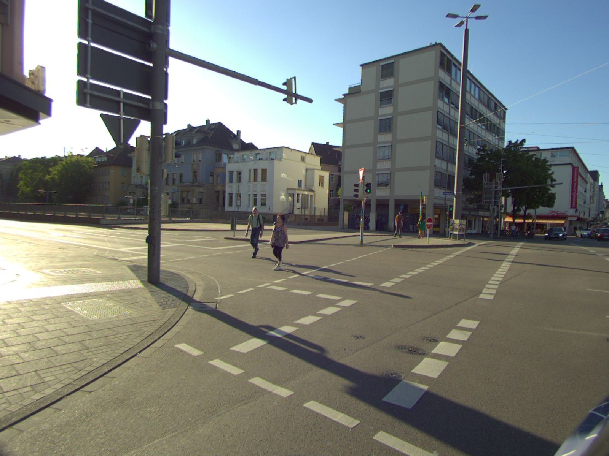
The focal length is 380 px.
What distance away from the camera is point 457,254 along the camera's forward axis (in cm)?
1545

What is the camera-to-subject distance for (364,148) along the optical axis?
150 ft

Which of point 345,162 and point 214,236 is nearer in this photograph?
point 214,236

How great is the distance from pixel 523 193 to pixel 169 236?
149 ft

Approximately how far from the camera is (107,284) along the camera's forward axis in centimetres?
776

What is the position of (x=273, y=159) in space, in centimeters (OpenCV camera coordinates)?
(-463, -985, 5593)

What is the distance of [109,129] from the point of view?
7.72m

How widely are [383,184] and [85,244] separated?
33649 millimetres

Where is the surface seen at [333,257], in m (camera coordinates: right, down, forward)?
(1.03, 1.02, 13.56)

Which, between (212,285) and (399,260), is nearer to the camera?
(212,285)

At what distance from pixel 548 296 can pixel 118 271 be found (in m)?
9.74

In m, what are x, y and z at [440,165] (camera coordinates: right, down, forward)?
(14.55, -6.40, 40.62)

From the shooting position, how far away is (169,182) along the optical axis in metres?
74.2

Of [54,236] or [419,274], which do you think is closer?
[419,274]

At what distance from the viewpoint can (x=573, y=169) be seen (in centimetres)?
7046

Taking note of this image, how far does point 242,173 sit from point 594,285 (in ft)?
178

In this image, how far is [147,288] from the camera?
7.57 metres

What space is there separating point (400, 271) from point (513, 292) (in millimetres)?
3032

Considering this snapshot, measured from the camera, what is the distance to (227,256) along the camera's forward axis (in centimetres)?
1355

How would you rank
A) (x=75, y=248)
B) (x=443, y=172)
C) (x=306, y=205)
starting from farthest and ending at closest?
(x=306, y=205), (x=443, y=172), (x=75, y=248)

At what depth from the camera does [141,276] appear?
353 inches

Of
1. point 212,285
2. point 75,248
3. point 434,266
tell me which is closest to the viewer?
point 212,285

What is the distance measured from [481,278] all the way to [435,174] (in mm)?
32465
